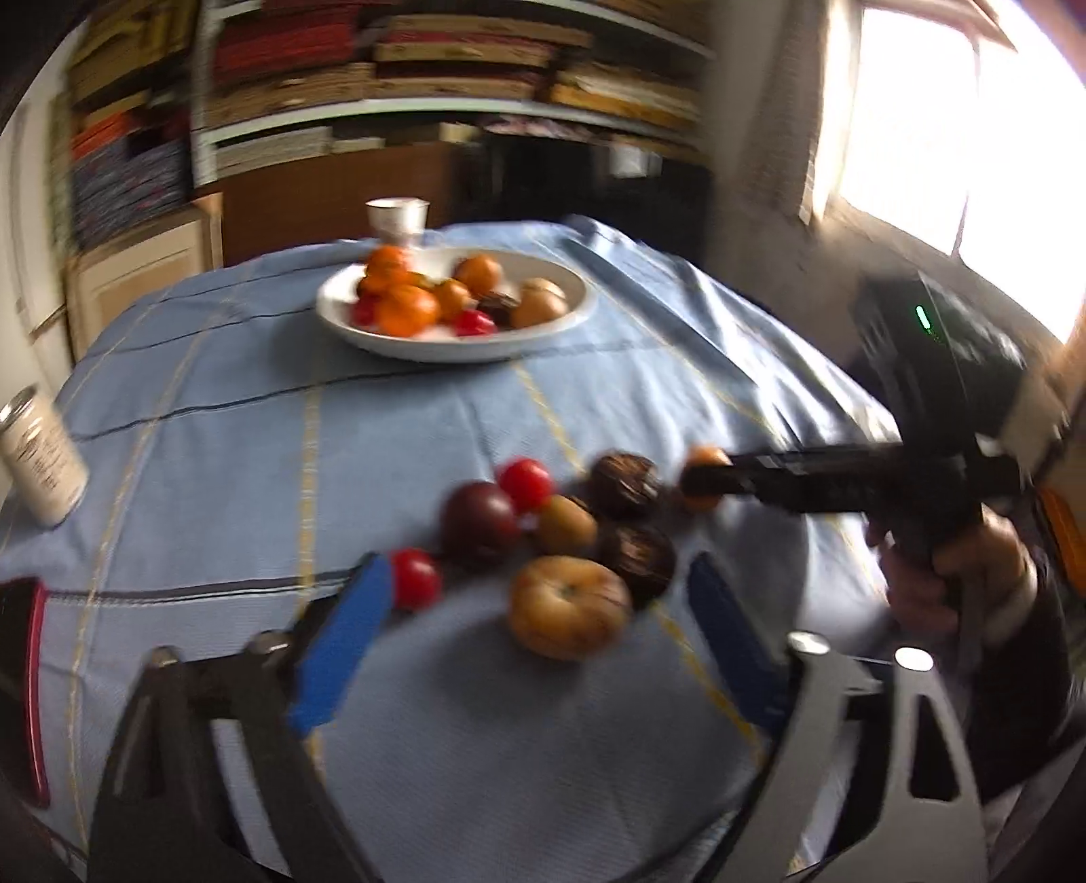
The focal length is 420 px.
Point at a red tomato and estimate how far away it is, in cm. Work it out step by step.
Location: (526, 479)
Opposite edges: (511, 461), (542, 505)
Apparent size = √((542 − 511)² + (505 − 461)²) = 54 px
Real size ≈ 2.6 cm
Depth = focal length × real size ÷ apparent size = 420 × 2.6 ÷ 54 = 20.2 cm
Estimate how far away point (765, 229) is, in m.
1.297
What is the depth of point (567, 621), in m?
0.141
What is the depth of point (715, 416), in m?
0.305
